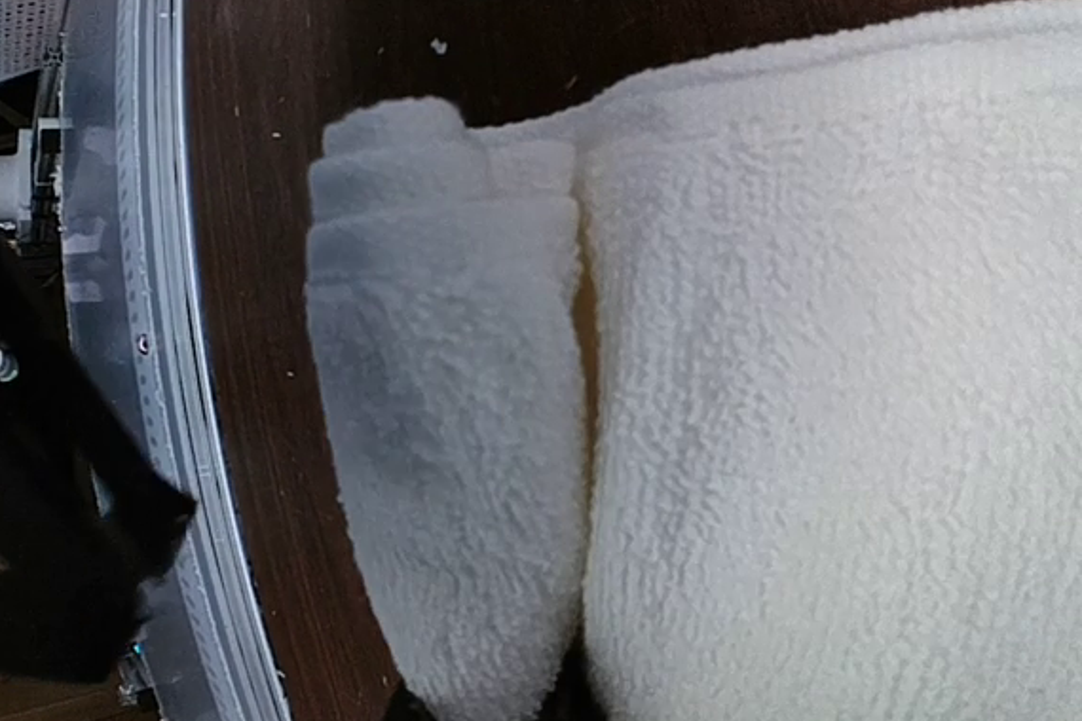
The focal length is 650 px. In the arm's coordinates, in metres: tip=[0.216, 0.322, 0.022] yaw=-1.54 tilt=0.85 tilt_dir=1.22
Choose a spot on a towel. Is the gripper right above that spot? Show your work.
Towel: pixel (830, 562)
Going straight down, the gripper lands at: (561, 639)
Error right in the picture ≈ 0.047 m
Error up in the picture ≈ 0.036 m
Picture right, in the arm's axes = (cos(yaw), sin(yaw)) = (cos(-1.54), sin(-1.54)) = (0.031, -1.000)
Picture up, in the arm's axes = (-sin(yaw), cos(yaw)) = (1.000, 0.031)
Move = error right × picture right + error up × picture up = 0.047 × (0.031, -1.000) + 0.036 × (1.000, 0.031) = (0.037, -0.046) m
Goal = tip + move = (0.216, 0.322) + (0.037, -0.046) = (0.253, 0.276) m
Length of the move = √(0.037² + (-0.046)²) = 0.059 m
Lined up (within 0.02 m)? 0.059 ≥ 0.02, so no
